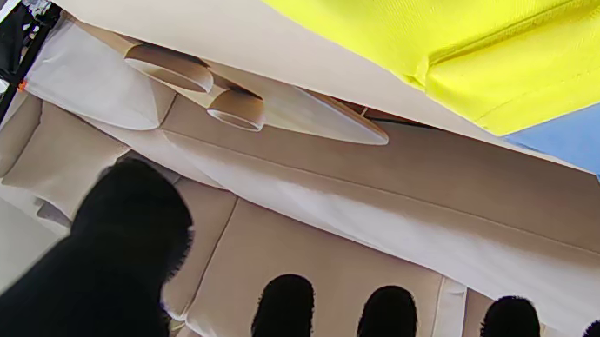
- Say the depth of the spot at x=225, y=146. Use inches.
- 34.7 inches
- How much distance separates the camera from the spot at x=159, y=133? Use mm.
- 960 millimetres
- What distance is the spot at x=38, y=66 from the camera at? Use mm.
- 1122 millimetres
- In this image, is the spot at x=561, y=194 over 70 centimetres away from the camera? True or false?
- false
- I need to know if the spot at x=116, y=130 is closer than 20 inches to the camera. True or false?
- false
